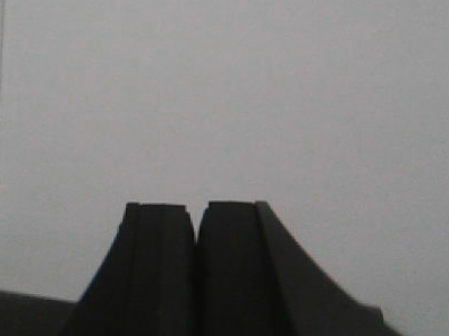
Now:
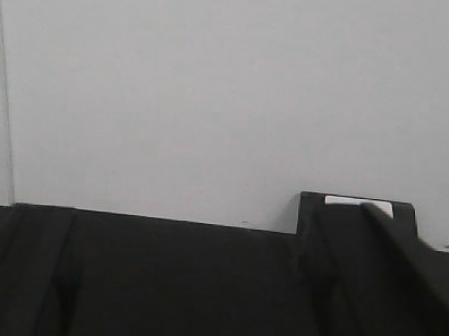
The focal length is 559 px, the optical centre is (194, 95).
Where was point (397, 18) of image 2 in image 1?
[363, 129]
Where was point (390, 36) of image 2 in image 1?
[357, 145]
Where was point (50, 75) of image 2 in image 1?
[39, 164]
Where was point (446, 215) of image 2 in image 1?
[411, 319]
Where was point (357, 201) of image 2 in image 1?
hidden
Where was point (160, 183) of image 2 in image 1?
hidden
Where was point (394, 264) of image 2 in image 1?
on the gripper
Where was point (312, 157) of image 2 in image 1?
hidden
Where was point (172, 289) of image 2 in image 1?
out of view
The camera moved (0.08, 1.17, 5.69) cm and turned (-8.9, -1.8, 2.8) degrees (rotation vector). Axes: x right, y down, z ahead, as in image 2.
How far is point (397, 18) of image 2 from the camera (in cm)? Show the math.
Match in image 1: (363, 129)
Lens distortion: small
Corrected for the turn = (363, 129) rotated by (8.9, 1.8, -2.8) degrees = (382, 33)
Disparity in x = 382 - 397 = -15 px
Pixels from centre = 382 - 194 = 188 px
Depth = (focal length × move right - pixels from centre × move ahead) / disparity = (559 × 0.08 - 188 × 5.69) / (-15) = (44.72 - 1069.72) / (-15) = -1025 / (-15) = 68.3 cm
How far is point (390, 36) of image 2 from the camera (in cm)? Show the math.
Match in image 1: (357, 145)
Lens distortion: small
Corrected for the turn = (357, 145) rotated by (8.9, 1.8, -2.8) degrees = (376, 50)
Disparity in x = 376 - 390 = -14 px
Pixels from centre = 376 - 194 = 182 px
Depth = (focal length × move right - pixels from centre × move ahead) / disparity = (559 × 0.08 - 182 × 5.69) / (-14) = (44.72 - 1035.58) / (-14) = -990.86 / (-14) = 70.8 cm
